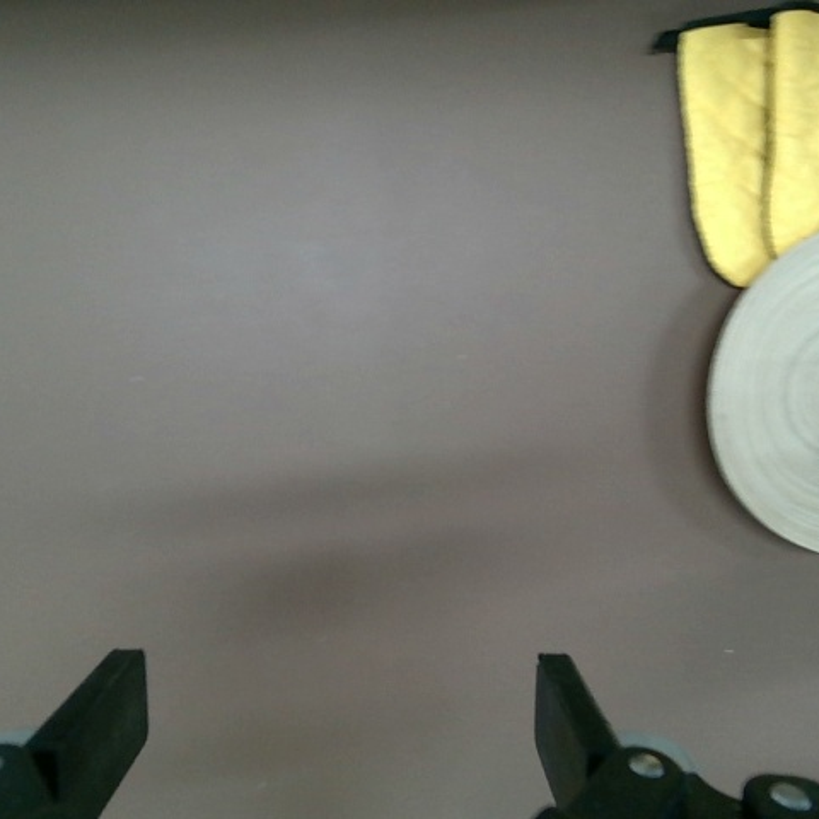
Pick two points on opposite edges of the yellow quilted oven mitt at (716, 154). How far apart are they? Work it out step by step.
Real size ≈ 6.4 cm
Endpoints: (688, 155), (763, 154)
Size in pixels = √((763 - 688)² + (155 - 154)²) = 75 px
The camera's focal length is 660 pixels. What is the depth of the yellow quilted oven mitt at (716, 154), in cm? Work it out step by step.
Distance = focal length · real size / size in pixels = 660 · 6.4 / 75 = 56.3 cm
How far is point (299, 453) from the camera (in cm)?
57.3
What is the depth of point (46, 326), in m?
0.548
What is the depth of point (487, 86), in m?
0.556
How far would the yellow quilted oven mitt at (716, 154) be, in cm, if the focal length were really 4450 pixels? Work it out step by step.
Distance = focal length · real size / size in pixels = 4450 · 6.4 / 75 = 379.7 cm
